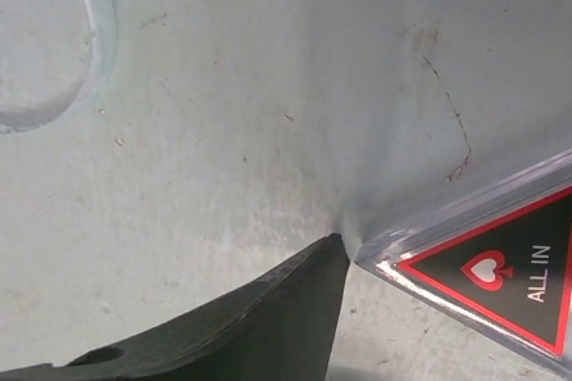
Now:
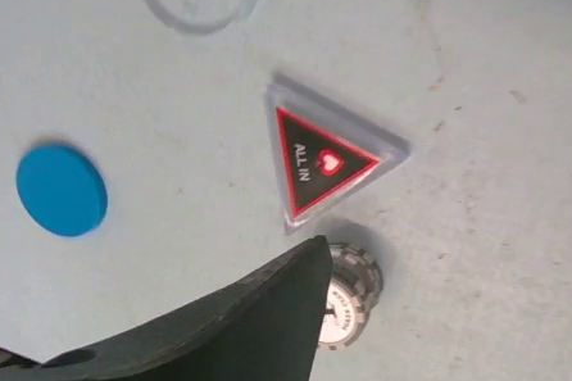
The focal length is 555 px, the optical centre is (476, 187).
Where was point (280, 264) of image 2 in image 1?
on the gripper
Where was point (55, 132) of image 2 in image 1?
out of view
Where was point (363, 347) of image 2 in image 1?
out of view
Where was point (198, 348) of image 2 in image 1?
on the gripper
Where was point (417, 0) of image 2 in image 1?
[416, 35]
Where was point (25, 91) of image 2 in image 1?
out of view
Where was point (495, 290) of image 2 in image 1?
out of view
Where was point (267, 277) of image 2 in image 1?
on the gripper
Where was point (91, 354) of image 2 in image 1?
on the gripper
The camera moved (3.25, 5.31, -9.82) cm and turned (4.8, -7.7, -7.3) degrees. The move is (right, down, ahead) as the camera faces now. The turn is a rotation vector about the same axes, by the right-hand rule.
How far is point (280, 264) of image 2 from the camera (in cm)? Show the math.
Match in image 1: it moves with the camera, so can't triangulate
Depth by eye ≈ 11.9 cm
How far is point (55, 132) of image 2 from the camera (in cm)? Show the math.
Match in image 1: out of view, so can't triangulate
Depth by eye ≈ 28.4 cm
